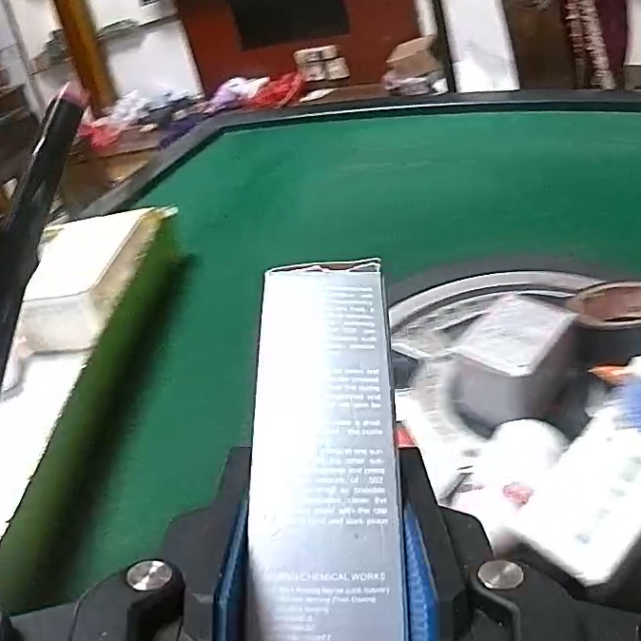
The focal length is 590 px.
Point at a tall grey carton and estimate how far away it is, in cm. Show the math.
Location: (327, 429)
Opposite edges: (249, 496), (399, 485)
Size in pixels = √((399 − 249)² + (496 − 485)²) = 150 px
Physical size ≈ 2.7 cm
Distance = focal length × physical size ÷ size in pixels = 590 × 2.7 ÷ 150 = 10.6 cm
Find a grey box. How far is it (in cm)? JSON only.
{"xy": [513, 353], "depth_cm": 22.4}
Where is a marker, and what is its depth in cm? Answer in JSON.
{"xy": [13, 277], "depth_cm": 17.0}
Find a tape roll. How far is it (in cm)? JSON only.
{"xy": [627, 315], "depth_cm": 23.8}
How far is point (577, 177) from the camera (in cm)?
40.9
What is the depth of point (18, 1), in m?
2.438
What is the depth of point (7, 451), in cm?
29.0
